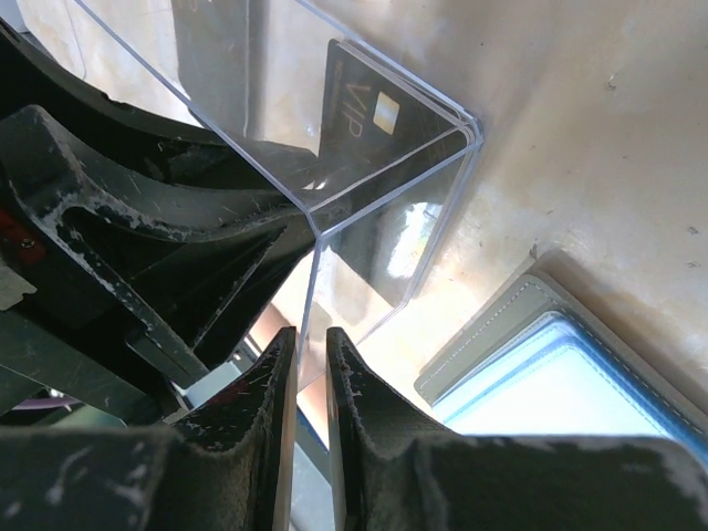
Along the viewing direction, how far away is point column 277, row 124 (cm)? 20.4 cm
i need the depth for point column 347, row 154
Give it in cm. 17.2 cm
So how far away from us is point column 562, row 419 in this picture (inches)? 6.0 in
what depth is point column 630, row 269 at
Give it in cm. 12.2 cm
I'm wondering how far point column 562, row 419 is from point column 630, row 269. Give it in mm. 56 mm
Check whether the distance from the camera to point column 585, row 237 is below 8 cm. No
